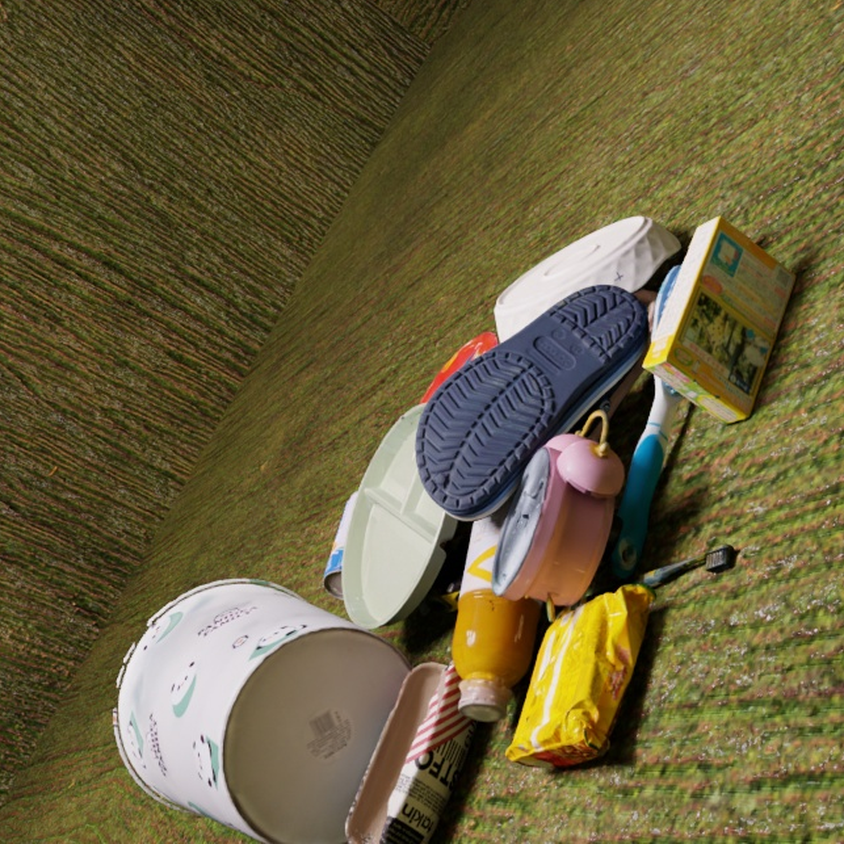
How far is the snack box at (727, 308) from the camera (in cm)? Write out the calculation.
Edge pixels: (761, 247), (687, 398)
True span across the line of sight ~ 13.0 cm
Span in pixels = sqrt((761 - 687)**2 + (398 - 247)**2) = 168 px
Focal length ~ 1200 px
Depth = focal length * true span / span in pixels = 1200 * 13.0 / 168 = 92.9 cm
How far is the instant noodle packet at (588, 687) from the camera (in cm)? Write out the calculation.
Edge pixels: (620, 587), (562, 767)
True span across the line of sight ~ 13.4 cm
Span in pixels = sqrt((620 - 562)**2 + (767 - 587)**2) = 189 px
Depth = focal length * true span / span in pixels = 1200 * 13.4 / 189 = 85.1 cm
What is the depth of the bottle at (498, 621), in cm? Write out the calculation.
Edge pixels: (499, 519), (470, 718)
True span across the line of sight ~ 16.3 cm
Span in pixels = sqrt((499 - 470)**2 + (718 - 519)**2) = 201 px
Depth = focal length * true span / span in pixels = 1200 * 16.3 / 201 = 97.3 cm
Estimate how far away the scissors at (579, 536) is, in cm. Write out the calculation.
Edge pixels: (567, 435), (549, 617)
True span across the line of sight ~ 14.6 cm
Span in pixels = sqrt((567 - 549)**2 + (617 - 435)**2) = 183 px
Depth = focal length * true span / span in pixels = 1200 * 14.6 / 183 = 95.7 cm
